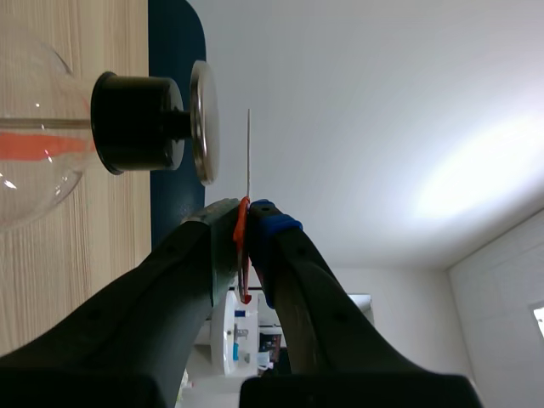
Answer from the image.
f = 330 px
the metal cap @ [204, 123] to pixel [528, 47] straight line (m): 1.235
the metal cap @ [204, 123] depth (m): 0.115
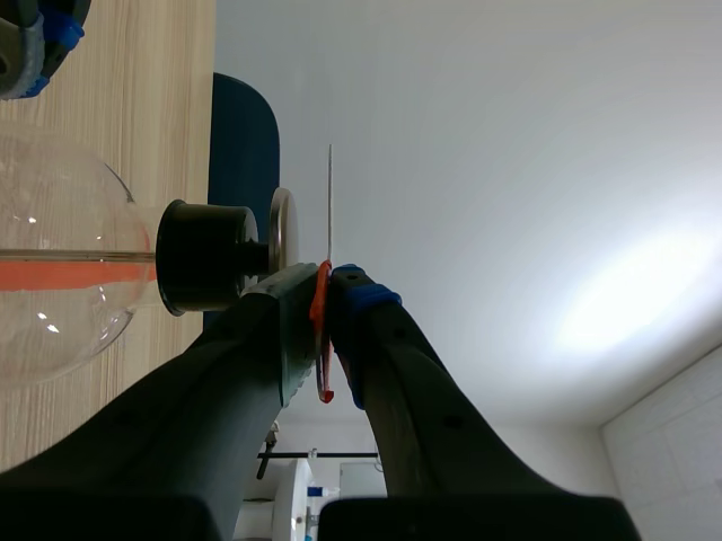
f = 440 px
pixel [505, 116] to the flask @ [56, 259] straight line (m): 1.027
the flask @ [56, 259] depth (m): 0.127
